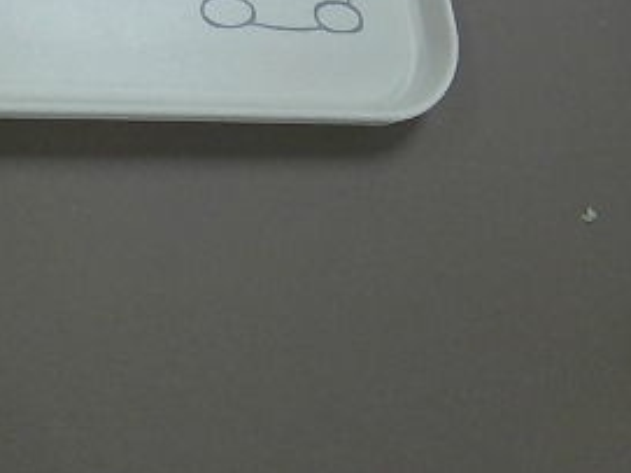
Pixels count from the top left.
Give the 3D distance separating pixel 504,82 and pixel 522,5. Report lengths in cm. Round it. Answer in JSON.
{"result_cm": 4}
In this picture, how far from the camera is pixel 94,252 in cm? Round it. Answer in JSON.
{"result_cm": 31}
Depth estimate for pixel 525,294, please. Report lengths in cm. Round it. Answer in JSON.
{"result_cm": 37}
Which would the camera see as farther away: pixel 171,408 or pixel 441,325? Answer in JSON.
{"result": "pixel 441,325"}
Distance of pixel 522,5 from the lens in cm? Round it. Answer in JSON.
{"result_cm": 41}
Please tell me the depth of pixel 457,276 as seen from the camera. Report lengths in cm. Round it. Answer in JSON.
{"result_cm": 36}
